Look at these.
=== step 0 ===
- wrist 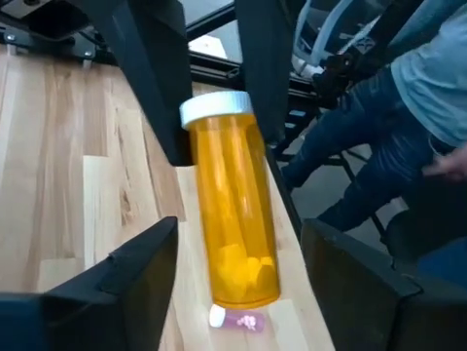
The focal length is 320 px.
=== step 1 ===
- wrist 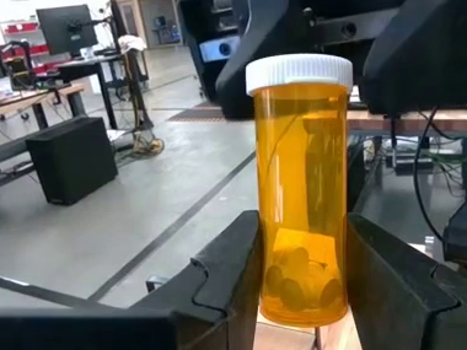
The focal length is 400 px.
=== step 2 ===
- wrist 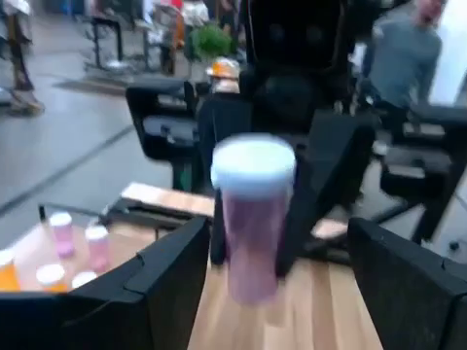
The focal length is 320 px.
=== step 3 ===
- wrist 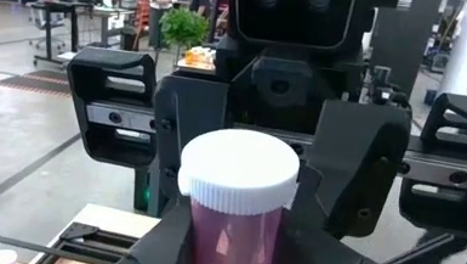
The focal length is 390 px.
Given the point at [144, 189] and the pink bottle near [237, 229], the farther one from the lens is the point at [144, 189].
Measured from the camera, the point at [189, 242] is 8.5 cm away.
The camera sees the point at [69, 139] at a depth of 333.0 cm.
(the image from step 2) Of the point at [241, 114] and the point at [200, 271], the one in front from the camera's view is the point at [200, 271].
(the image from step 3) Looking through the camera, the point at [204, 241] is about 9.0 cm away.
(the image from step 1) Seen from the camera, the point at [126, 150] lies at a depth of 415.4 cm.
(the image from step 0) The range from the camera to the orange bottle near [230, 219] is 9.5 cm.
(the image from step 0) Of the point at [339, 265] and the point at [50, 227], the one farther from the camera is the point at [50, 227].
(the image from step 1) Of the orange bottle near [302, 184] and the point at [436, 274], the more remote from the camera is the orange bottle near [302, 184].
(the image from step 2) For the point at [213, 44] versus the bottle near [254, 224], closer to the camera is the bottle near [254, 224].
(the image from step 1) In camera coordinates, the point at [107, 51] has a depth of 423.1 cm.
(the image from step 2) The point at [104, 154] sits 295.8 cm from the camera.
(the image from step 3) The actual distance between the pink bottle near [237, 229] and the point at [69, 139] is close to 354.6 cm.
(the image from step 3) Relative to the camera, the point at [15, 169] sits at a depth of 269.6 cm.
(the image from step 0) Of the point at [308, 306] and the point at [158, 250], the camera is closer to the point at [158, 250].
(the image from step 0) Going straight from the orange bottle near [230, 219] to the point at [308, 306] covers 40.3 cm.
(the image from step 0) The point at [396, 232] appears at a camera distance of 125.0 cm.
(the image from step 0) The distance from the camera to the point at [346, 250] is 8.1 cm.
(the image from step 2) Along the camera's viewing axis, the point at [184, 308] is 7.9 cm out.
